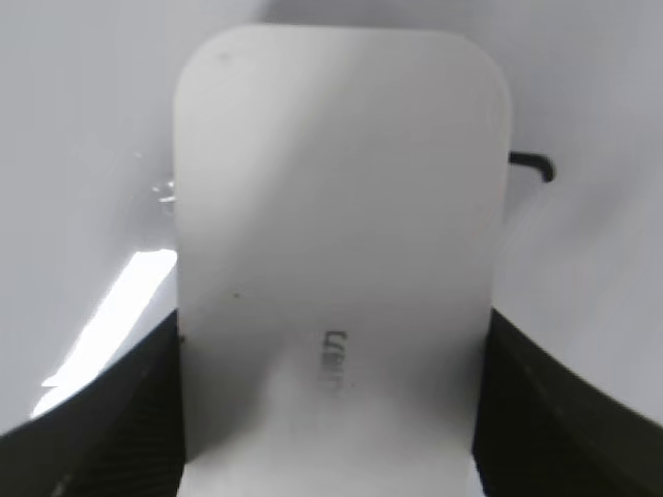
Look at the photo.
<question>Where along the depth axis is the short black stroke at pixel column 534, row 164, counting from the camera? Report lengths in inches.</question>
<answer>6.2 in</answer>
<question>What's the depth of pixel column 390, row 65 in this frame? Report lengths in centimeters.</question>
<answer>9.2 cm</answer>
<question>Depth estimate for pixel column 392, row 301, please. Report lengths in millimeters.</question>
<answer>101 mm</answer>
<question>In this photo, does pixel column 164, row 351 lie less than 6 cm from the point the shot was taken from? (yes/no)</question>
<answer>no</answer>
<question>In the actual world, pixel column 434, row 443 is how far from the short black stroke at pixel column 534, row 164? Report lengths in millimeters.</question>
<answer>93 mm</answer>
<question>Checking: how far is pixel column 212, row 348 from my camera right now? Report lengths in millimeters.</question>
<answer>102 mm</answer>
